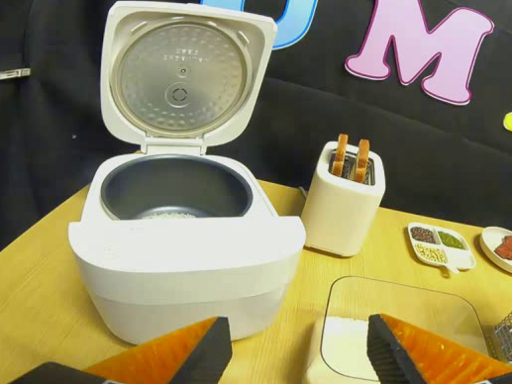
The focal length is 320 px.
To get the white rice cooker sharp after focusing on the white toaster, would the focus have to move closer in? yes
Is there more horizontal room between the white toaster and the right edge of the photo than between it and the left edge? no
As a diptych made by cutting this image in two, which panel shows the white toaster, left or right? right
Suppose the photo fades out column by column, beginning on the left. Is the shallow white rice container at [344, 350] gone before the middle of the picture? no
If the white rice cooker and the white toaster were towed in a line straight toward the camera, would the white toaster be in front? no
